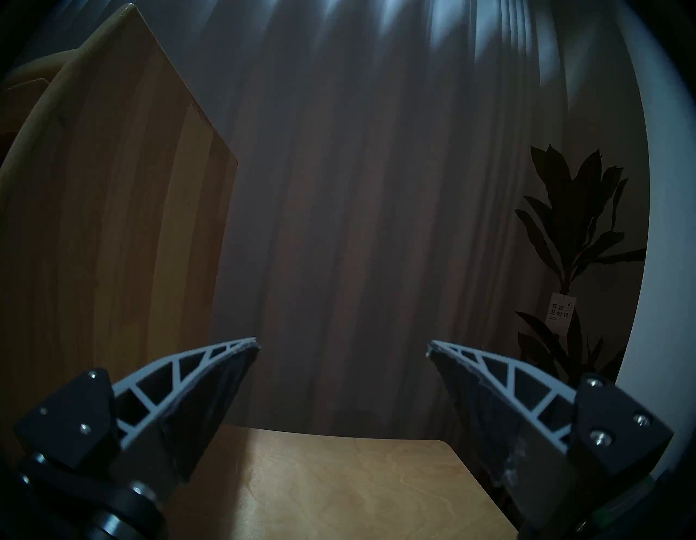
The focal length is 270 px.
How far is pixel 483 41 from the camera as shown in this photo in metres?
0.970

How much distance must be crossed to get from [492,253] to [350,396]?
0.793 metres

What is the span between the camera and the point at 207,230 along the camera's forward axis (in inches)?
12.09

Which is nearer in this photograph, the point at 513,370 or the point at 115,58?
the point at 513,370

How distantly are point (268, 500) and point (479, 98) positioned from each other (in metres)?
1.354

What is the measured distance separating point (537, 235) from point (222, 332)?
1149 mm

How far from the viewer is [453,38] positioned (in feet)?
3.145

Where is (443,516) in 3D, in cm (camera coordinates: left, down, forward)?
(-12.3, 30.9, 27.0)

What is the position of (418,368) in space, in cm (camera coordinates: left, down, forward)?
(-28.9, 39.6, 100.4)

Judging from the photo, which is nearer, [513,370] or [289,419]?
[513,370]

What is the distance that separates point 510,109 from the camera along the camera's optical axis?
1002 millimetres

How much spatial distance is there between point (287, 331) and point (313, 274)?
227mm

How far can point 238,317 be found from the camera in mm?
919

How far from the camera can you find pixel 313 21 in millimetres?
907

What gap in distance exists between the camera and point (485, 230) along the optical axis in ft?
3.309

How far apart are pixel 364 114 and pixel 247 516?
110.6 cm

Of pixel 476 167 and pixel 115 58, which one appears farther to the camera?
pixel 476 167

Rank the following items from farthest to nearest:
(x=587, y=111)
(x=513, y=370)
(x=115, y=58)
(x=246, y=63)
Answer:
(x=587, y=111) → (x=246, y=63) → (x=115, y=58) → (x=513, y=370)

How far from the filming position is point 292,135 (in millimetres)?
919

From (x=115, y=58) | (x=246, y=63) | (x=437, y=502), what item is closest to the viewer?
(x=115, y=58)

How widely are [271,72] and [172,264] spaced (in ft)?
3.246

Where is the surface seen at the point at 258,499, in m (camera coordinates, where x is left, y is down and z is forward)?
(0.098, 0.266, 0.260)

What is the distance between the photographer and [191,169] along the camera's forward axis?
22.4 cm
